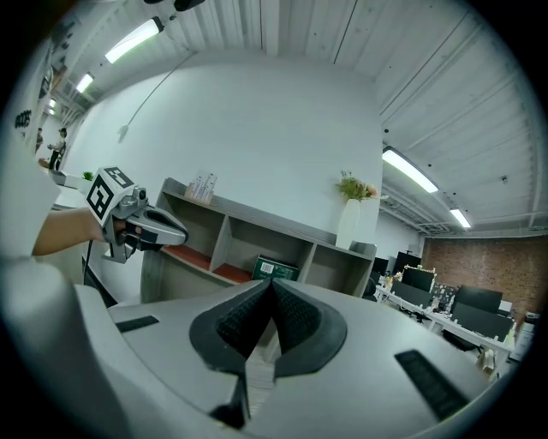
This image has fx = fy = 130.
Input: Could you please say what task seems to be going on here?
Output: Someone seems to be using hand-held grippers near a shelf, perhaps to handle or arrange the items on it.
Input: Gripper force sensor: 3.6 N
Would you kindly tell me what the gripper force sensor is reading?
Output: The gripper force sensor is reading 3.6 N.
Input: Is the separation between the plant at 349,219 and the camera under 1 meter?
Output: yes
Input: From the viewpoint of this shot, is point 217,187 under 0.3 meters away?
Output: no
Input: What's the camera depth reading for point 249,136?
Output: 0.59 meters
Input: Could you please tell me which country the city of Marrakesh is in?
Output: Morocco
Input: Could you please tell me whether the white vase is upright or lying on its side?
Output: The white vase is standing upright.
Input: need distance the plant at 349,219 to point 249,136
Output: 0.62 meters
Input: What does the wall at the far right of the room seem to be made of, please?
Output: Reddish-brown brick
